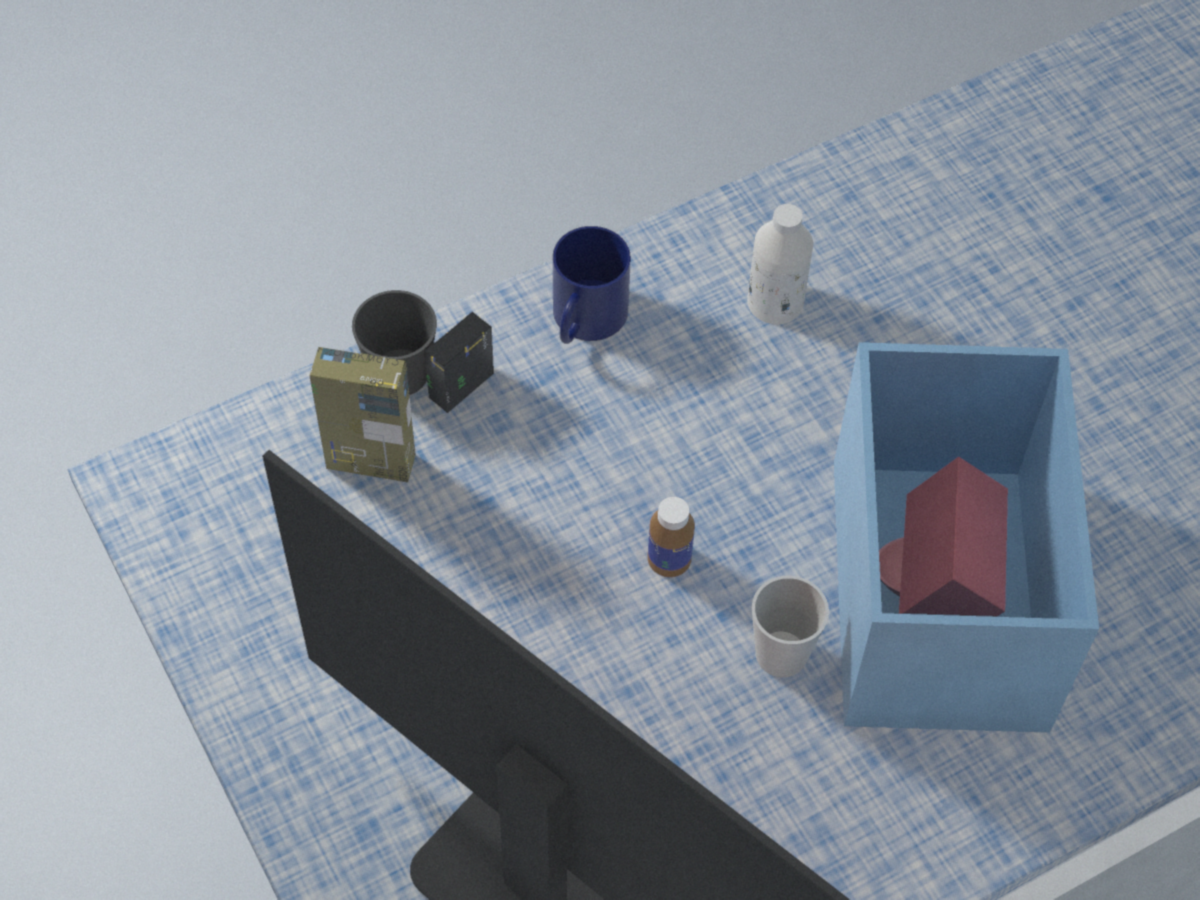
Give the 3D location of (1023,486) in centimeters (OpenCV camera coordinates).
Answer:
(43.5, 3.7, 216.1)

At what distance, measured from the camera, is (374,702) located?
1.926 meters

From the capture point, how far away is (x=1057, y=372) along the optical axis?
2.015 m

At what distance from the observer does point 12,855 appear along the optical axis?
116.16 inches

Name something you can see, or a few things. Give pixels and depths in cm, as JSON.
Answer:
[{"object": "bottle", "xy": [780, 267], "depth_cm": 220.6}]

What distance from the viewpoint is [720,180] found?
3612 millimetres

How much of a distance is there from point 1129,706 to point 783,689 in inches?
13.31

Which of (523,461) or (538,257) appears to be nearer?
(523,461)

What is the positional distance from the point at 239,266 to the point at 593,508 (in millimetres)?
1504

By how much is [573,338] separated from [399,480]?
0.801ft

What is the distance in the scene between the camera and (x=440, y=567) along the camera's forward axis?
6.978 ft

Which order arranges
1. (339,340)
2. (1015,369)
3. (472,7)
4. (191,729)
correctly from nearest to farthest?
(1015,369) → (191,729) → (339,340) → (472,7)

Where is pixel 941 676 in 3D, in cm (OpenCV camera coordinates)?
(31.5, 20.9, 194.2)

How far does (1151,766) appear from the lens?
2024 mm

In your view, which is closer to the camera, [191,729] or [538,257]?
[191,729]

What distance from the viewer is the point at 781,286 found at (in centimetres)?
223.4

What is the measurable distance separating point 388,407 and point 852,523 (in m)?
0.465

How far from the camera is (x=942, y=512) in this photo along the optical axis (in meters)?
2.013
